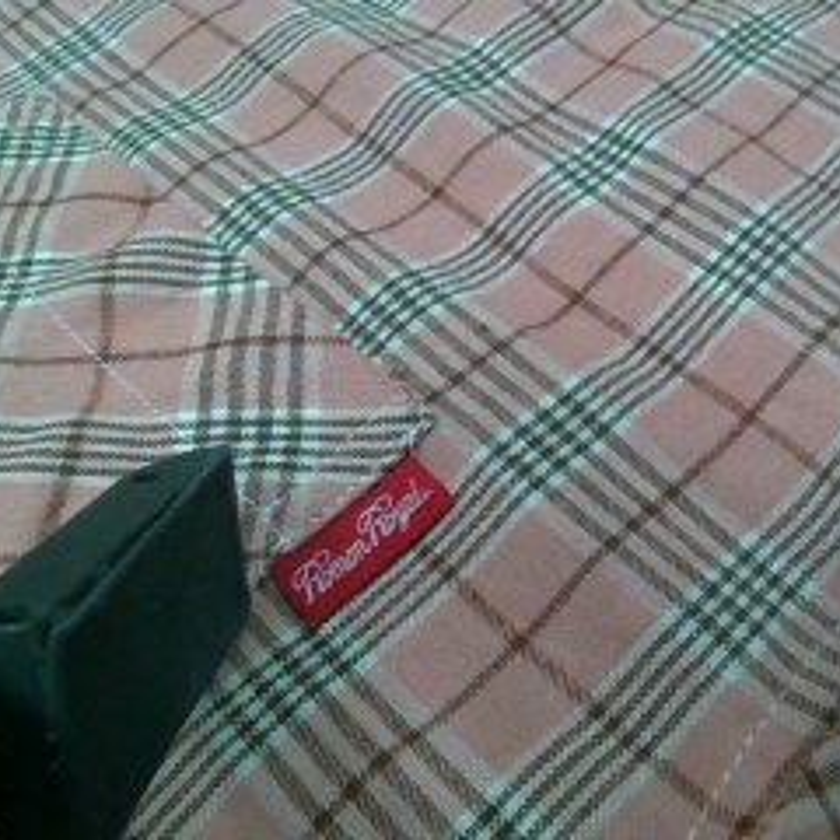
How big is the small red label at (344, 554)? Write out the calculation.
True size ≈ 2.4 cm
Edge pixels: (291, 600), (436, 479)
Size in pixels = √((436 − 291)² + (600 − 479)²) = 189 px
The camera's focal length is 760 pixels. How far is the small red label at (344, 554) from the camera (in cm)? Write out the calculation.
Depth = focal length × true size ÷ size in pixels = 760 × 2.4 ÷ 189 = 9.7 cm
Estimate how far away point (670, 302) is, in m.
0.12
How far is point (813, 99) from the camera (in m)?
0.14
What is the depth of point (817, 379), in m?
0.11
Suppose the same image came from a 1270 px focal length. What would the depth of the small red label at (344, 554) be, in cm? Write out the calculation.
Depth = focal length × true size ÷ size in pixels = 1270 × 2.4 ÷ 189 = 16.1 cm
